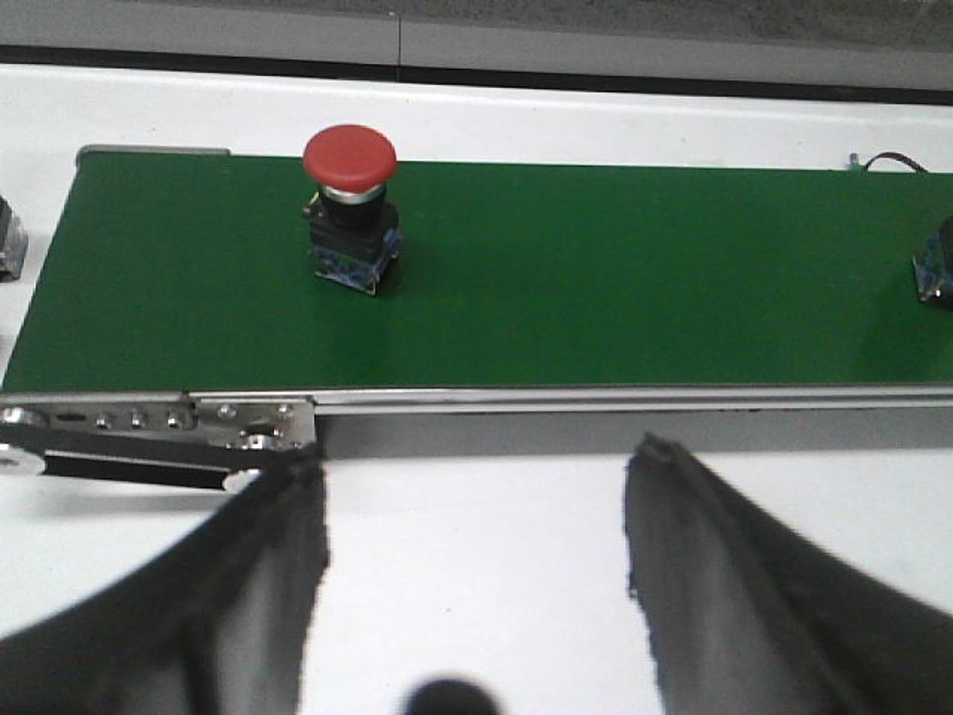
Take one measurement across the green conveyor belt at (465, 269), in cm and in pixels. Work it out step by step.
Real span ≈ 43.5 cm
Opposite edges: (43, 272), (909, 266)
Span in pixels = sqrt((909 - 43)^2 + (272 - 266)^2) = 866 px
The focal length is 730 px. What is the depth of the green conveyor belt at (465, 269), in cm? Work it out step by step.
Distance from the camera = focal length * real span / span in pixels = 730 * 43.5 / 866 = 36.7 cm
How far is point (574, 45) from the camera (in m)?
0.542
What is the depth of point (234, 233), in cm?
36.5
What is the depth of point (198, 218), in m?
0.369
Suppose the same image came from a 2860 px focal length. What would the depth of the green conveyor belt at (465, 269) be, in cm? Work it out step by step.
Distance from the camera = focal length * real span / span in pixels = 2860 * 43.5 / 866 = 143.7 cm
